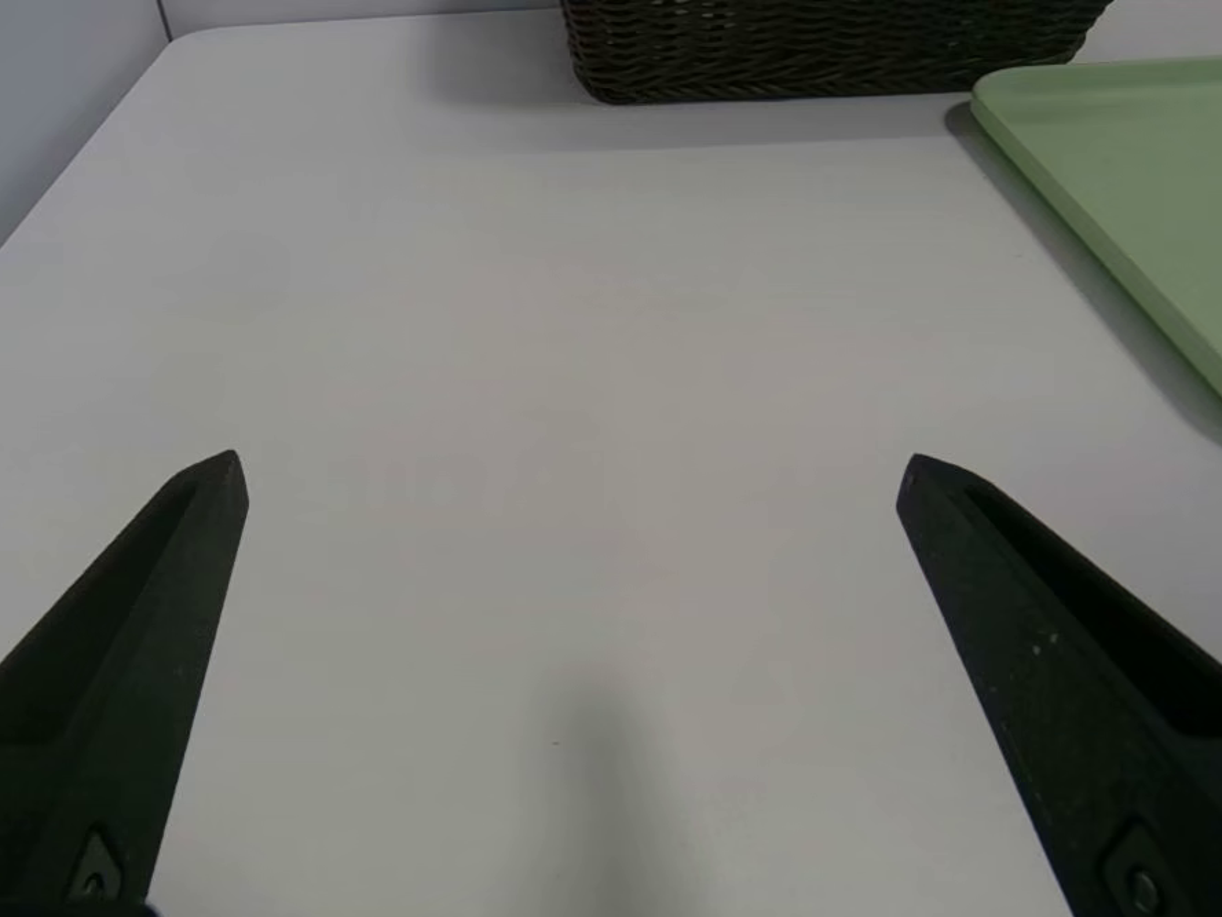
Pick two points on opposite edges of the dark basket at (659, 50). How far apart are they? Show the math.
Actual size ≈ 23.4 cm
Edge pixels: (571, 51), (1075, 51)
Apparent size = 1075 − 571 = 504 px
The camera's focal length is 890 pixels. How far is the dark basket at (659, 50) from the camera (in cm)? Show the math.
Distance from the camera = focal length × actual size ÷ apparent size = 890 × 23.4 ÷ 504 = 41.3 cm
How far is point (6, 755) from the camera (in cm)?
7.2
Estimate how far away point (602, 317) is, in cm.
31.1
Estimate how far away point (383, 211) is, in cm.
37.8
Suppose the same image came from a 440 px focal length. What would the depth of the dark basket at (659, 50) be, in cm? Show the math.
Distance from the camera = focal length × actual size ÷ apparent size = 440 × 23.4 ÷ 504 = 20.4 cm
